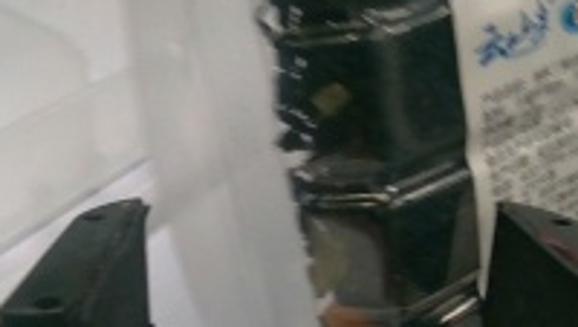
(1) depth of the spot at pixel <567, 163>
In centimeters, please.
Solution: 12.1 cm
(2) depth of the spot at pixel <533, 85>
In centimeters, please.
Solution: 11.3 cm
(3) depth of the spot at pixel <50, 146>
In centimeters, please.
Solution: 20.6 cm
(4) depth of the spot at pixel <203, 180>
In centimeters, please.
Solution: 25.5 cm
